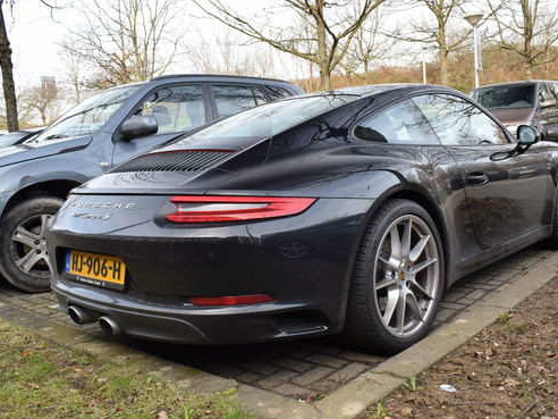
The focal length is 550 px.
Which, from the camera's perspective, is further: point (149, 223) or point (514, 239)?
point (514, 239)

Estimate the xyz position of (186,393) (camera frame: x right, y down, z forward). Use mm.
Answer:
(-396, 790, 2400)

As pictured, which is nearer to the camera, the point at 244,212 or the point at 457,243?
the point at 244,212

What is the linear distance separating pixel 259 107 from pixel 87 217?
1.45 meters

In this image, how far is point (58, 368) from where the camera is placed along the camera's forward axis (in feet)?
9.26

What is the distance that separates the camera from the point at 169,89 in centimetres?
549

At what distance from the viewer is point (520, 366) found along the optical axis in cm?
241

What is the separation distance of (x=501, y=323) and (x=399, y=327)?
2.01 ft

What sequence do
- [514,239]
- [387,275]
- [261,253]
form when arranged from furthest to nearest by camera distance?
1. [514,239]
2. [387,275]
3. [261,253]

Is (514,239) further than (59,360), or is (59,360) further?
(514,239)

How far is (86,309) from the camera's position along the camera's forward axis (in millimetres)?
2801

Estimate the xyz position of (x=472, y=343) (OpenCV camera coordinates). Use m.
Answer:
(0.96, 0.66, 2.71)

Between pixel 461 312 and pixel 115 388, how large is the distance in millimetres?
1986

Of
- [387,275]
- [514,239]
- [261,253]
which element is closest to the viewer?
[261,253]

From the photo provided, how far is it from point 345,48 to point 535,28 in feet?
45.6

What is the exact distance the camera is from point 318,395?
236cm

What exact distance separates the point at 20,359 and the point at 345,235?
1.88 metres

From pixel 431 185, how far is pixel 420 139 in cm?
39

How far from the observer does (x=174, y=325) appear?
2.41m

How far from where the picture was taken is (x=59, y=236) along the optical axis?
295cm

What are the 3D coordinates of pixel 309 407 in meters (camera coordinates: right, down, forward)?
(0.12, 0.78, 2.19)

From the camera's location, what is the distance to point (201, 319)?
2.36 metres

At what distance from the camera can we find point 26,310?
4.09 m
